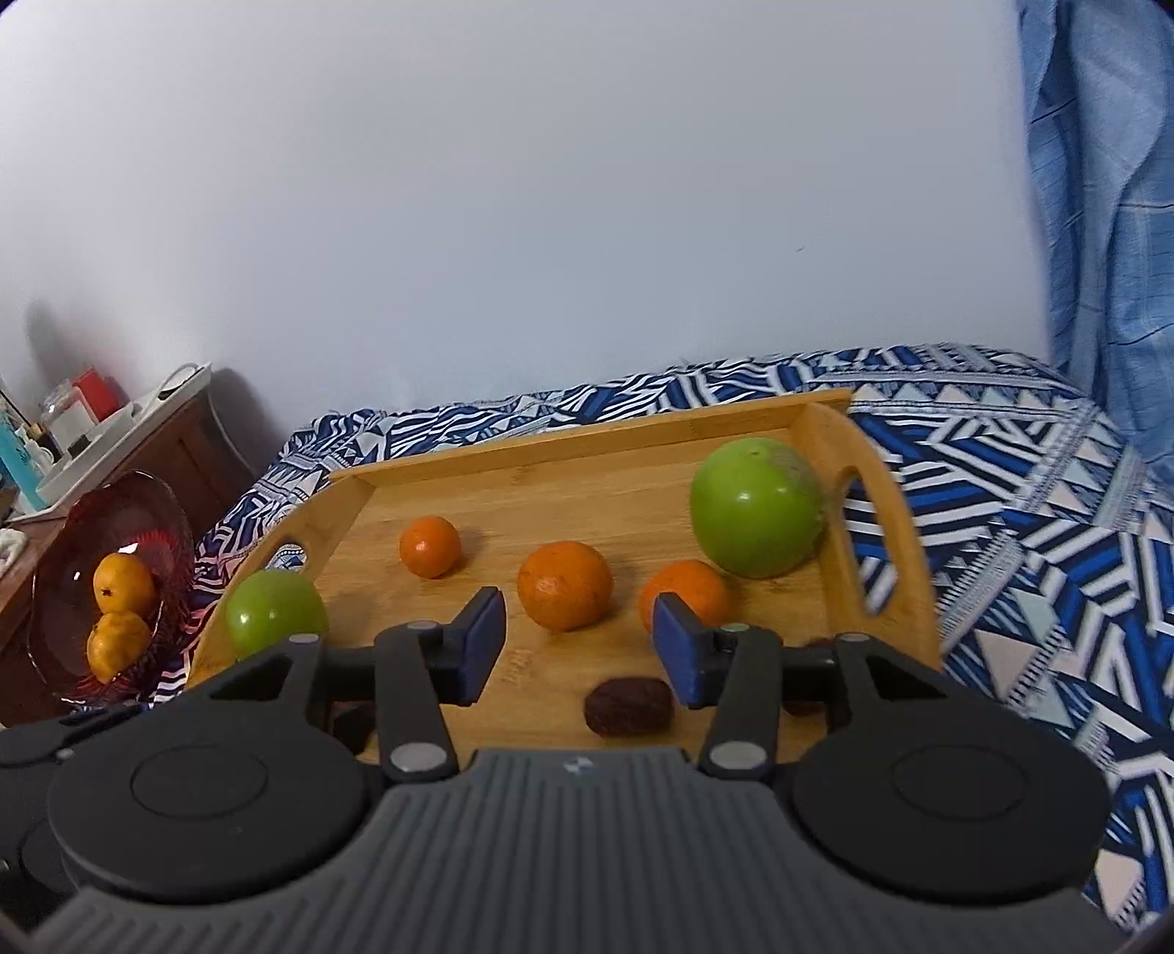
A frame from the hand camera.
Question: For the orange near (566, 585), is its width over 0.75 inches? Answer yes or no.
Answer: yes

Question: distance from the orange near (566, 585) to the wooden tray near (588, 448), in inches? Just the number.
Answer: 5.3

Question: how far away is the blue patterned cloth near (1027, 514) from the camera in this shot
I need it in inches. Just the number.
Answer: 8.3

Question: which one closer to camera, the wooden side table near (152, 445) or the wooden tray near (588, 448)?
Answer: wooden tray

